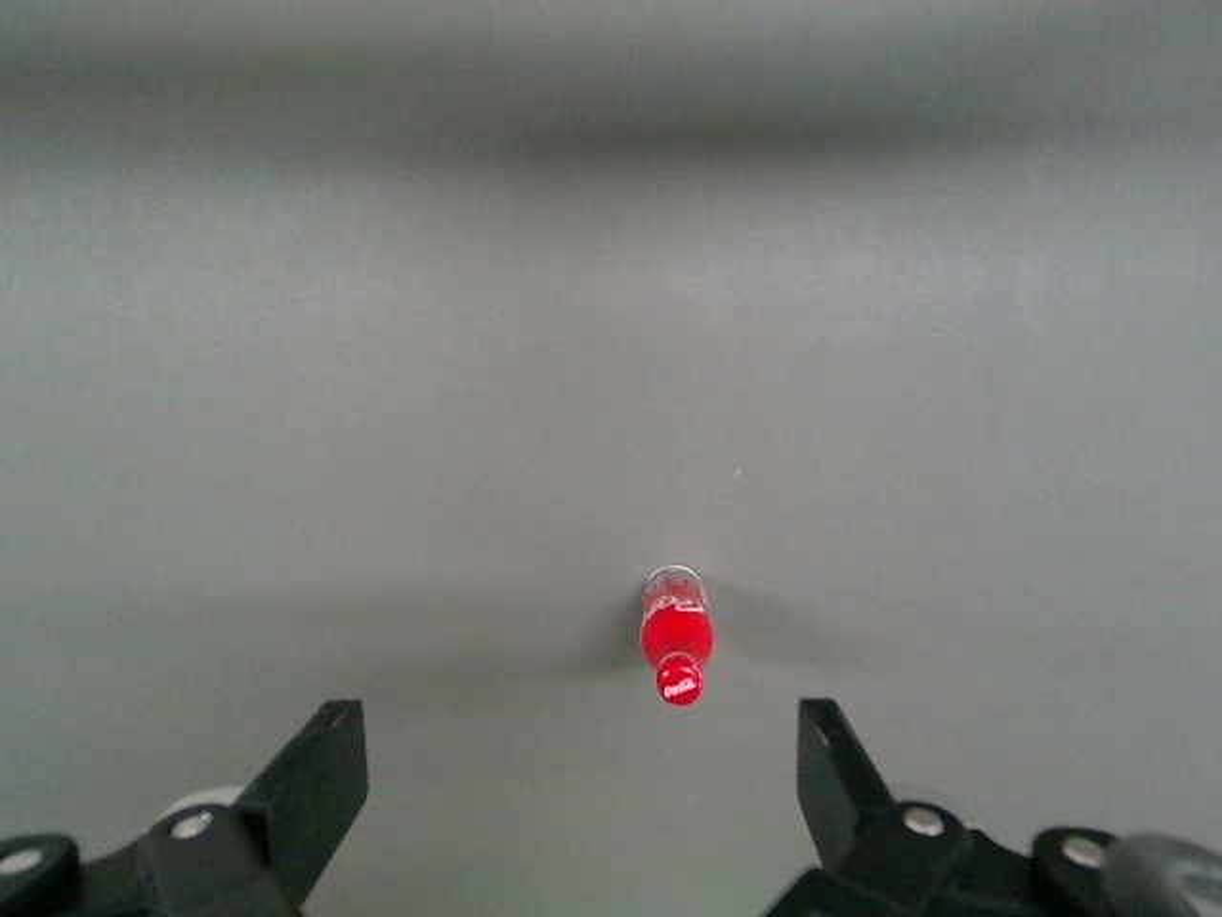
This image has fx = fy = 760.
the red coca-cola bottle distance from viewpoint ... 54 centimetres
